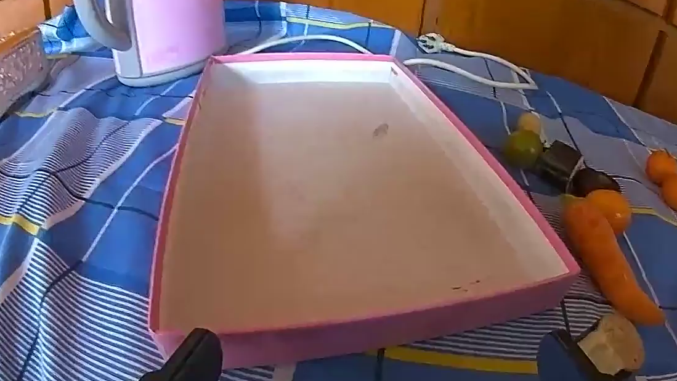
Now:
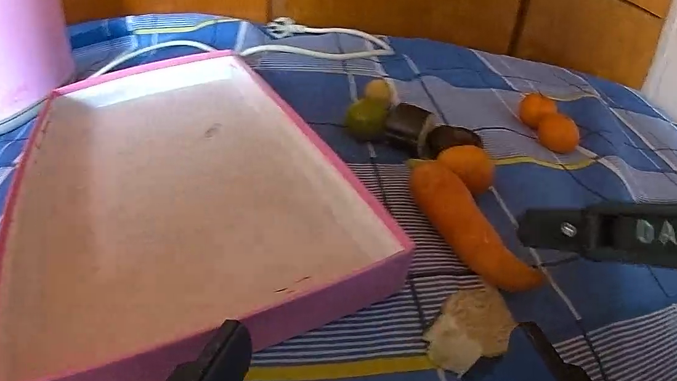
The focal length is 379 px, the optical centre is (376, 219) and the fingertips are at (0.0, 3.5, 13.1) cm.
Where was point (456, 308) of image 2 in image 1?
[606, 327]
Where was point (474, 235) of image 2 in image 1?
[615, 271]
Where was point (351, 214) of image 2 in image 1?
[519, 233]
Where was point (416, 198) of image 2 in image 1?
[568, 230]
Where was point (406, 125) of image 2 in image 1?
[559, 162]
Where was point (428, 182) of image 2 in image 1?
[581, 217]
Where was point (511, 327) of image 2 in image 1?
[643, 351]
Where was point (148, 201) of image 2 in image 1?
[320, 183]
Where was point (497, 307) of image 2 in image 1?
[633, 334]
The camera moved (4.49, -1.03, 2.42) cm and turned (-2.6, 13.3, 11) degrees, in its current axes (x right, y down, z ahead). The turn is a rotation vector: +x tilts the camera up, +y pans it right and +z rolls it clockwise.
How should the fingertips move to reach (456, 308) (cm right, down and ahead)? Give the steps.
Same point in image 1: (606, 327)
Lens distortion: too large to triangulate
Depth by eye ≈ 14.3 cm
Right of the camera ≈ 3.1 cm
Down from the camera ≈ 3.5 cm
From the fingertips = (right, down, depth) - fingertips = (3.1, 3.5, 14.3) - (0.0, 3.5, 13.1) = (3.1, 0.0, 1.2) cm
Between the fingers? maybe
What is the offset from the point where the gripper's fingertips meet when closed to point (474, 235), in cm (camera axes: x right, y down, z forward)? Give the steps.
Same point in image 1: (615, 271)
Lens distortion: too large to triangulate
Depth by eye ≈ 19.1 cm
Right of the camera = (x - centre x) × depth / focal length = (474 - 376) × 19.1 / 379 = 4.9 cm
Down from the camera = (y - centre y) × depth / focal length = (235 - 219) × 19.1 / 379 = 0.8 cm
From the fingertips = (right, down, depth) - fingertips = (4.9, 0.8, 19.1) - (0.0, 3.5, 13.1) = (4.9, -2.7, 6.0) cm
Between the fingers? no
